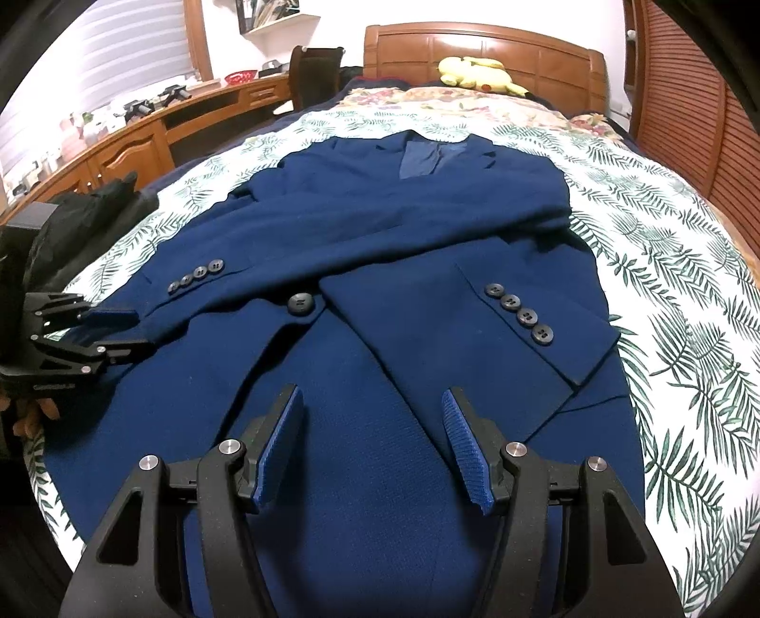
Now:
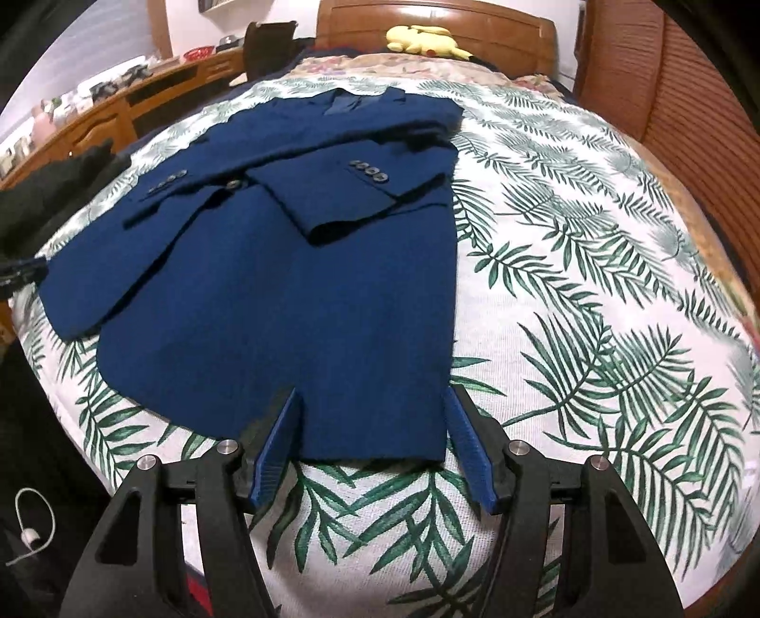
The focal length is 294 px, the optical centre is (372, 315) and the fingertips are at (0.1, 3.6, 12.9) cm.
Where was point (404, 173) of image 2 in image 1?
[560, 317]
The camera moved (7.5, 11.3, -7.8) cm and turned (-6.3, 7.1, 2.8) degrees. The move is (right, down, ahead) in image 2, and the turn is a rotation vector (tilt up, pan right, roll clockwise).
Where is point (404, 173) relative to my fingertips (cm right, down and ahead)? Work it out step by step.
Match in image 1: (560, 317)
Lens distortion: too large to triangulate
Estimated depth ≈ 25.5 cm
Right of the camera ≈ 3.0 cm
Down from the camera ≈ -13.5 cm
From the fingertips = (right, down, depth) - fingertips = (3.0, -13.5, 25.5) - (0.1, 3.6, 12.9) = (2.9, -17.1, 12.6) cm
Between the fingers? no
